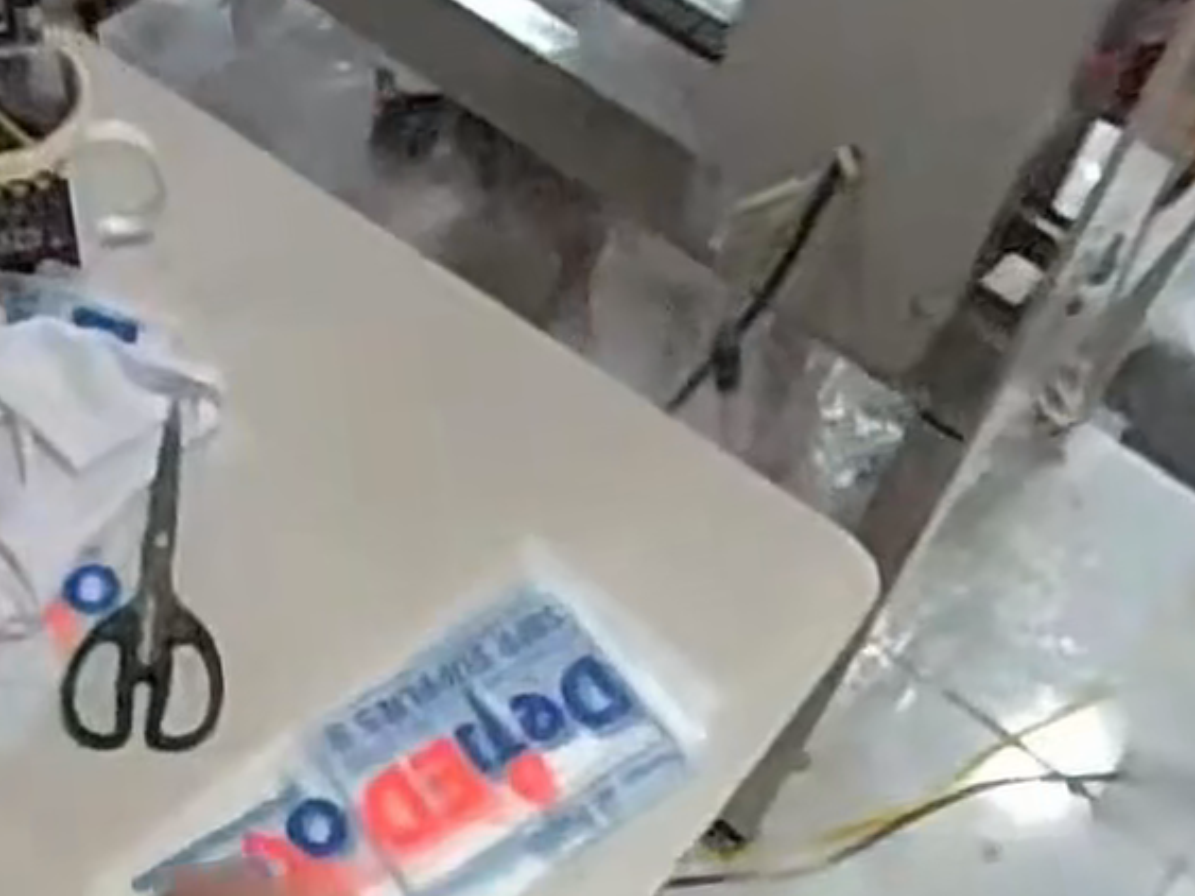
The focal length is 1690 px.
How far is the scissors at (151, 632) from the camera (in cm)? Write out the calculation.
Edges: (183, 414), (59, 719)
Real size across the line of sight ~ 14.1 cm
Size in the image = sqrt((183 - 59)**2 + (719 - 414)**2) = 329 px
Distance from the camera = focal length * real size / size in the image = 1690 * 14.1 / 329 = 72.4 cm
